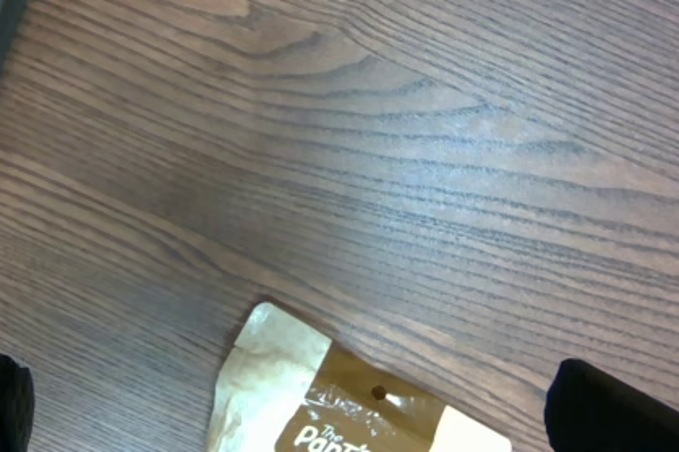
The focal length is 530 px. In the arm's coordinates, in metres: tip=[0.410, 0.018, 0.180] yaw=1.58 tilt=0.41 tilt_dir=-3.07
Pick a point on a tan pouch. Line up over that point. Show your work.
Tan pouch: pixel (323, 425)
Spot straight below the gripper: (285, 248)
Gap right in the image ~ 0.021 m
Gap up in the image ~ -0.089 m
Image right, in the arm's axes = (cos(yaw), sin(yaw)) = (cos(1.58), sin(1.58)) = (-0.009, 1.000)
Image up, in the arm's axes = (-sin(yaw), cos(yaw)) = (-1.000, -0.009)
Move = gap right * image right + gap up * image up = 0.021 * (-0.009, 1.000) + (-0.089) * (-1.000, -0.009) = (0.089, 0.022) m
Goal = tip + move = (0.410, 0.018) + (0.089, 0.022) = (0.499, 0.040) m
Distance to move = sqrt(0.089**2 + 0.022**2) = 0.092 m
Lined up to begin with (within 0.02 m)? 0.092 >= 0.02, so no
